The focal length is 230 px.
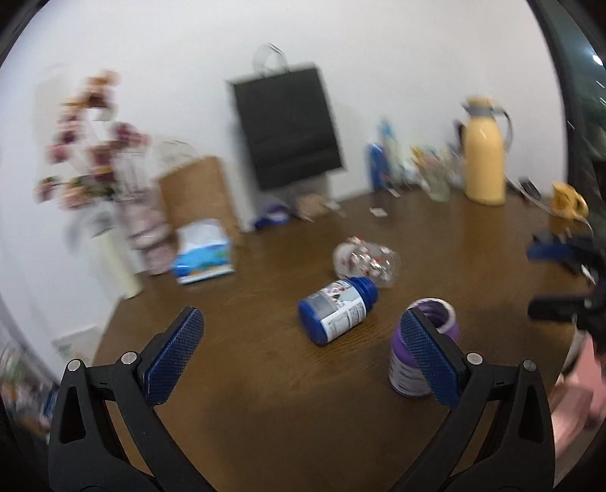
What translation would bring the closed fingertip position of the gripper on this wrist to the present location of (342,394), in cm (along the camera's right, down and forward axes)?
(4.4, 12.9, 7.6)

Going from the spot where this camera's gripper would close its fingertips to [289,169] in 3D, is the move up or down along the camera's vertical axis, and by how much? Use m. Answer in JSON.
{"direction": "up", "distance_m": 0.225}

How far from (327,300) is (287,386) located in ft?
0.375

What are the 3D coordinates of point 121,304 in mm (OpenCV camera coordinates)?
(-479, 168, 469)

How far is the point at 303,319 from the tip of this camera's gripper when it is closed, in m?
0.156

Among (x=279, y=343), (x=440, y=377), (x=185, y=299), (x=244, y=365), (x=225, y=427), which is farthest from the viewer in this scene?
(x=185, y=299)

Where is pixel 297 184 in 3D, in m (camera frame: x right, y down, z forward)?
(-0.010, -0.169, 0.689)

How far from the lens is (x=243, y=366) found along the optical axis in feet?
0.880

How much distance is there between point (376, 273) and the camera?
32.9 centimetres

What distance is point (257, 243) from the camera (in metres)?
0.628

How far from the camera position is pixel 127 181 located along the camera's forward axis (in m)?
0.481

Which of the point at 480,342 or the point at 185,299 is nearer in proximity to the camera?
the point at 480,342

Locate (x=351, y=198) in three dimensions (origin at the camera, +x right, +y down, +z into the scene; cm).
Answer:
(18.1, -15.5, 81.9)

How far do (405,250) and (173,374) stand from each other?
444mm

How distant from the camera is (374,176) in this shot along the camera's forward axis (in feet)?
2.667

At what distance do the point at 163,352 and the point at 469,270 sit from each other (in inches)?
16.69

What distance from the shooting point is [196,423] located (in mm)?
187

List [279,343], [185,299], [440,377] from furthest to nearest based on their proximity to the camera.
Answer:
[185,299] > [279,343] > [440,377]

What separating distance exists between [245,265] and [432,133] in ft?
3.162

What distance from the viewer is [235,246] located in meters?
0.630

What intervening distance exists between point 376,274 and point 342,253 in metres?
0.064

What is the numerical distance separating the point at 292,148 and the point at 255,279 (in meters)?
0.354

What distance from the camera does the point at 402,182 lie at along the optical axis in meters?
0.819

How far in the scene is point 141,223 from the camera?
514 millimetres

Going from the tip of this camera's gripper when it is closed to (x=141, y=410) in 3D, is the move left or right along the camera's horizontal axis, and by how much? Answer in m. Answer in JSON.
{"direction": "left", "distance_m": 0.044}

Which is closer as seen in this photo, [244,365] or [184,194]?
[244,365]

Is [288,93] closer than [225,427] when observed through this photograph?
No
